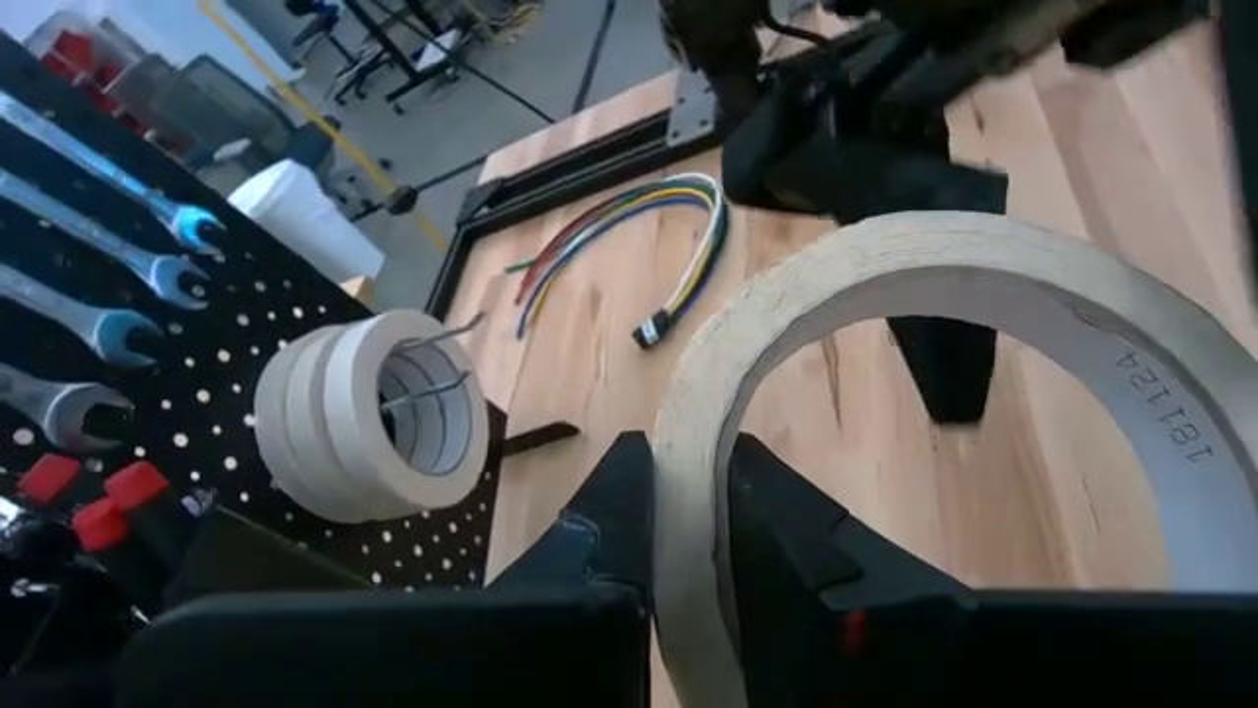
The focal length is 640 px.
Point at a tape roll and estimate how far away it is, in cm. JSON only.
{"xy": [413, 472], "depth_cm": 33.9}
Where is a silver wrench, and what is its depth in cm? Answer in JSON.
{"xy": [160, 268], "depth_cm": 29.3}
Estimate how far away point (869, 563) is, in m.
0.063
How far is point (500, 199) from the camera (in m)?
0.790
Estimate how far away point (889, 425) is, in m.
0.377
